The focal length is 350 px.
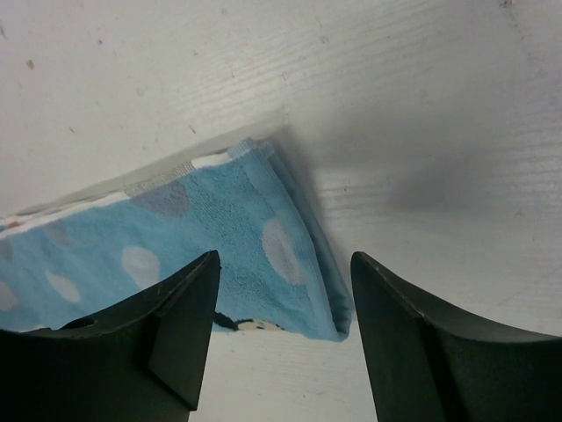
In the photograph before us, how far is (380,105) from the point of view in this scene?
0.150 metres

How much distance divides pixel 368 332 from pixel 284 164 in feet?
0.321

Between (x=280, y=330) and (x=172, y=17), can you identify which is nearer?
(x=172, y=17)

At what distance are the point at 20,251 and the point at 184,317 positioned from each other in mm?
356

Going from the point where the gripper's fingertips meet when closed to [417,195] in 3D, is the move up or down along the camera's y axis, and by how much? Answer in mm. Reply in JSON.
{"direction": "up", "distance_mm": 28}

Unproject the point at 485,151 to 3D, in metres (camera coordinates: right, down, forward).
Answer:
(0.081, -0.027, 0.141)

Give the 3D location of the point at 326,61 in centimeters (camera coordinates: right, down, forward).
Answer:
(1.7, -6.8, 15.1)

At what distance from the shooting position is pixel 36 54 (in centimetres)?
22.2

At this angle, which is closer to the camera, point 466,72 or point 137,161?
point 466,72

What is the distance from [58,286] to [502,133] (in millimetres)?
401

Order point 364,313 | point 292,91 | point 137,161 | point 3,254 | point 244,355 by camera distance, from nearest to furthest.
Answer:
1. point 364,313
2. point 292,91
3. point 137,161
4. point 244,355
5. point 3,254

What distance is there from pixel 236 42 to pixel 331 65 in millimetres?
48

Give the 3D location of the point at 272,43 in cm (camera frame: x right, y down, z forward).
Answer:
(-0.7, -7.9, 15.7)

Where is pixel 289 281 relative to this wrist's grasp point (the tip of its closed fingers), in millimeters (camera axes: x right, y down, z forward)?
(2, 22, 62)

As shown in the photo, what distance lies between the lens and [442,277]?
0.175 m

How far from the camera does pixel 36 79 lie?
0.233 meters

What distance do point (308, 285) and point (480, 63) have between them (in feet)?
0.448

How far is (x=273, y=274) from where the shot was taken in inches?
8.51

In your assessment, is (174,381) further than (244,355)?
No

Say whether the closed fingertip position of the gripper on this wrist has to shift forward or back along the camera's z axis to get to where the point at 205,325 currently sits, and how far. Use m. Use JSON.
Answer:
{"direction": "back", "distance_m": 0.028}

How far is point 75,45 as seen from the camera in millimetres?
206

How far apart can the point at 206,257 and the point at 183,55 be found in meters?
0.112

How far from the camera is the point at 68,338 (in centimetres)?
4.7

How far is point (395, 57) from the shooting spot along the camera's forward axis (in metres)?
0.140

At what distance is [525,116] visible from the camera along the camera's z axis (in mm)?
130

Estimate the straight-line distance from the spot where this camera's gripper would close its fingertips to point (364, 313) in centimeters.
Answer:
4.2

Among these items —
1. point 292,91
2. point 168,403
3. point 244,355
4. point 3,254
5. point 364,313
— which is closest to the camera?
point 168,403
